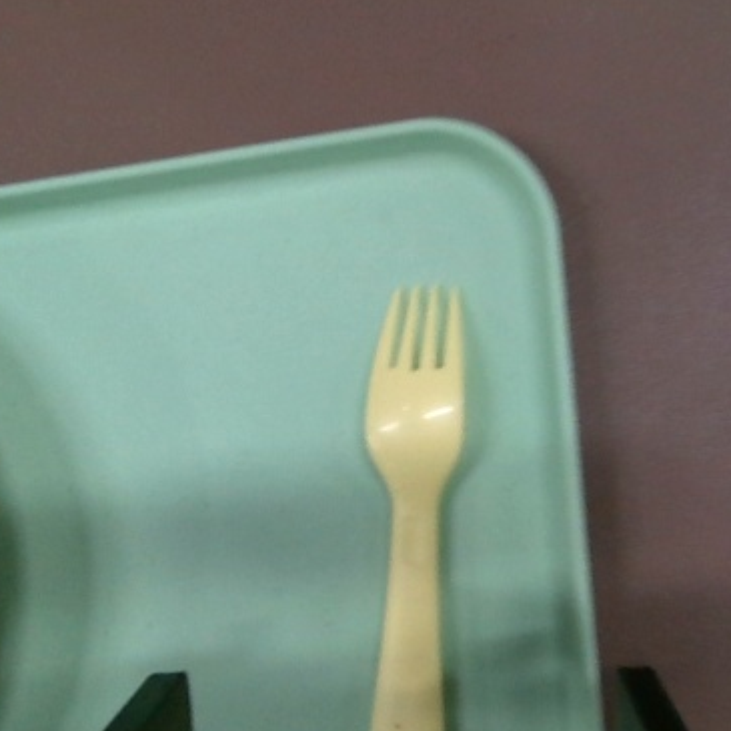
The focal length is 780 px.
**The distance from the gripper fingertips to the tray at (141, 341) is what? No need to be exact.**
approx. 12 centimetres

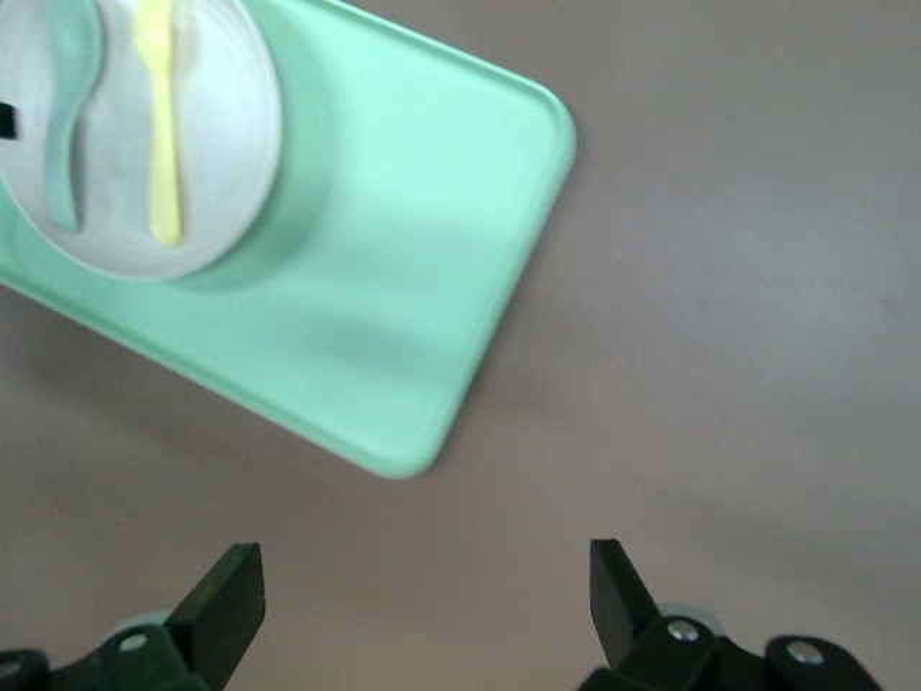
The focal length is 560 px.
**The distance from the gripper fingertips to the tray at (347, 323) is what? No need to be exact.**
approx. 23 centimetres

